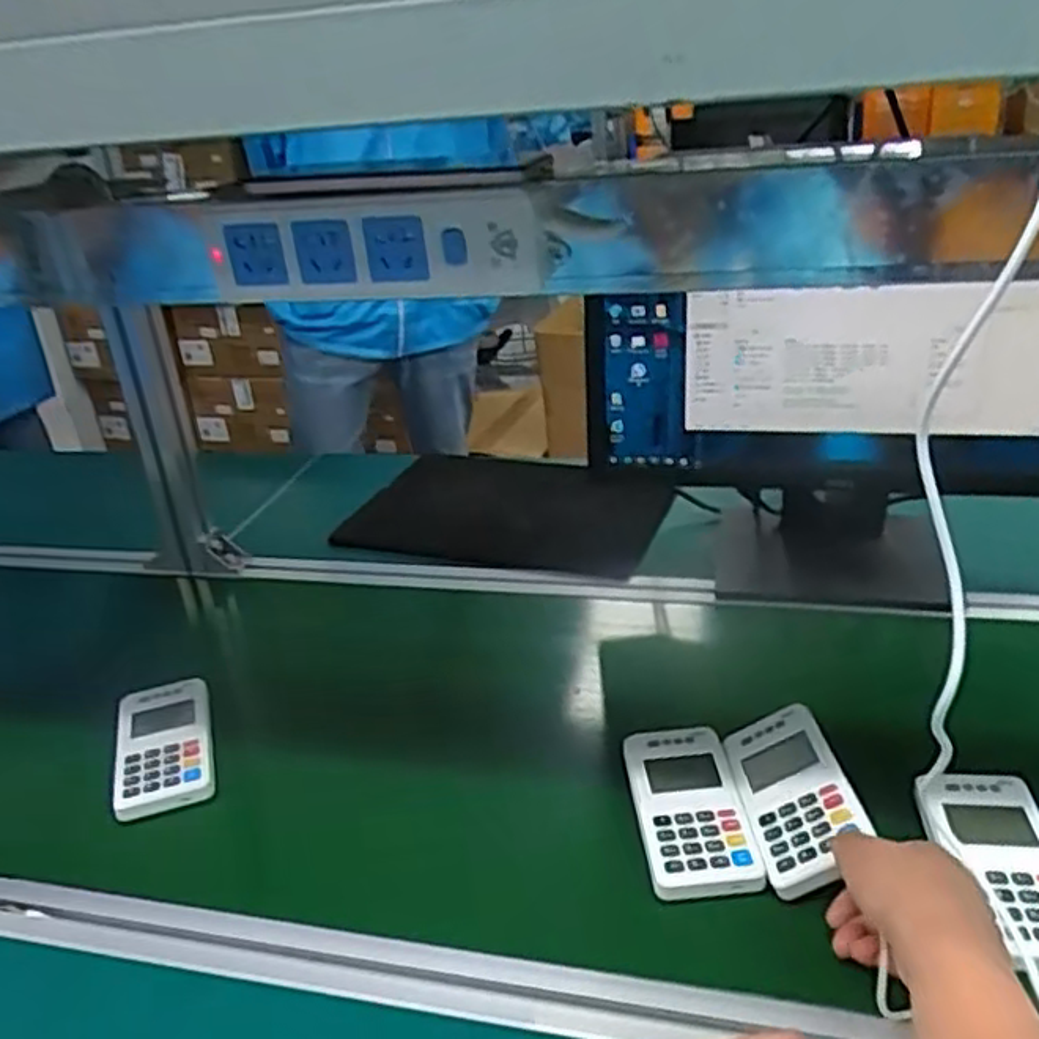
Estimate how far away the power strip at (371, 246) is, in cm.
48.9
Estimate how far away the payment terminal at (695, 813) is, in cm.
61.9
